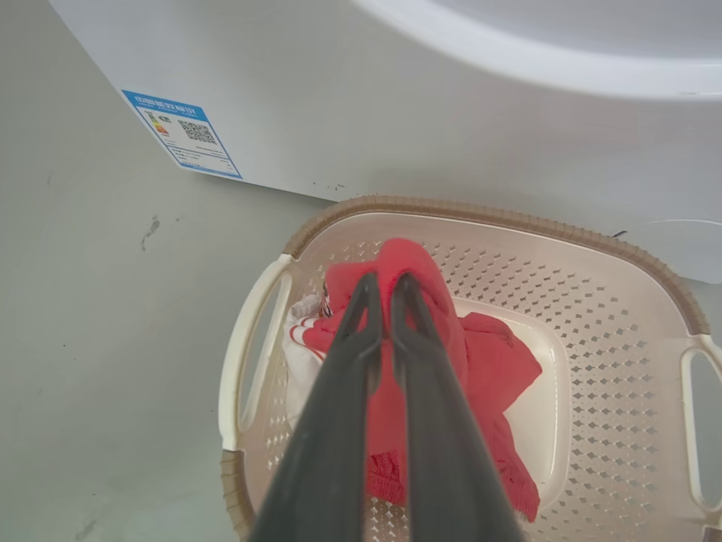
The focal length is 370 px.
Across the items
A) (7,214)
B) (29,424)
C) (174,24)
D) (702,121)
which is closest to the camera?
(702,121)

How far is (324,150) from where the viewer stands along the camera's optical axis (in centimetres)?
32.1

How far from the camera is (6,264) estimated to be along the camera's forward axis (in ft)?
1.421

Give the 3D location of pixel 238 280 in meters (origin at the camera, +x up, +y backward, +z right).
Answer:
(-0.010, -0.413, -0.131)

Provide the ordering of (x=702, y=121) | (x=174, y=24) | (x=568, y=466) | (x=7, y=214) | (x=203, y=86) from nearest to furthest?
(x=702, y=121)
(x=174, y=24)
(x=203, y=86)
(x=568, y=466)
(x=7, y=214)

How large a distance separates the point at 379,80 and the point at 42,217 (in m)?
0.443

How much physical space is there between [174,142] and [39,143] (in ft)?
0.823

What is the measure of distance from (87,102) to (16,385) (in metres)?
0.349

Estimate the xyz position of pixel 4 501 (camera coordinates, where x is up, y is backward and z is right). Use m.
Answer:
(-0.216, -0.359, -0.335)

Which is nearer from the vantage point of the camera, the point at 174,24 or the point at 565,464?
the point at 174,24

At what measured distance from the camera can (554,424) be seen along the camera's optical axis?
13.78 inches

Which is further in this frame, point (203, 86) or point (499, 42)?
point (203, 86)

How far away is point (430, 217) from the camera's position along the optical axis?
27.7 centimetres

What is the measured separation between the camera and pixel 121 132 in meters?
0.478

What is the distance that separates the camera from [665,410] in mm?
250

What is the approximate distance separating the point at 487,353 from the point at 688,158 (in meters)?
0.211

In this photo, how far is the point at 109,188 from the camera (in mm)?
456

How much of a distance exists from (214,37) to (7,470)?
43.7cm

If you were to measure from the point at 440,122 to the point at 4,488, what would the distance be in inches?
20.11

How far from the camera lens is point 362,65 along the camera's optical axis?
0.223m

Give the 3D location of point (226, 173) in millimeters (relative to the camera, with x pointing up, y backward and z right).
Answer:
(105, -411, -144)

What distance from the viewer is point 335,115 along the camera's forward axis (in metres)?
0.273

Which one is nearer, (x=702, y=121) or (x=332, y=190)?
(x=702, y=121)
